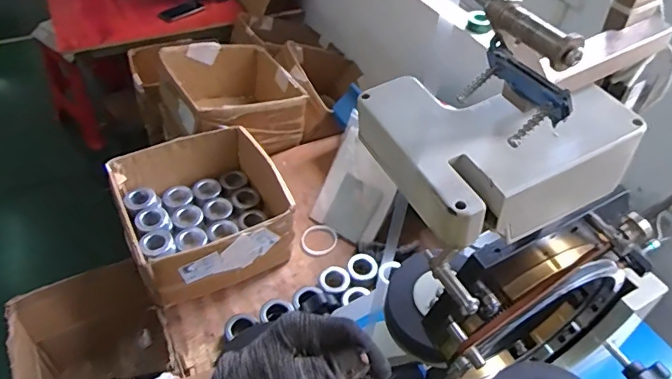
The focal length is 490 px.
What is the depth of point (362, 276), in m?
1.119
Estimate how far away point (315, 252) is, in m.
1.192
